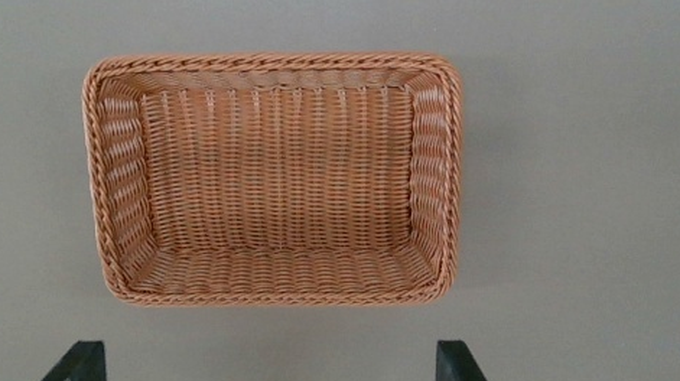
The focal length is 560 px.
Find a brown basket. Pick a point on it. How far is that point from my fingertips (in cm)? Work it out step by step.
Where the fingertips would meet: pixel (272, 353), depth ≈ 16.4 cm
Brown basket: pixel (260, 178), depth ≈ 58.0 cm
Forward = object depth - fingertip depth = 58.0 - 16.4 = 41.6 cm
Right of the fingertips ≈ -3.8 cm
Down from the fingertips ≈ -2.5 cm
Straight-line distance = √(forward² + right² + down²) = √(41.6² + (-3.8)² + (-2.5)²) = 41.8 cm
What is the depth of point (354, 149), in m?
0.573
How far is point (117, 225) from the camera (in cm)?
54.5
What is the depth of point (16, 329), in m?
0.620
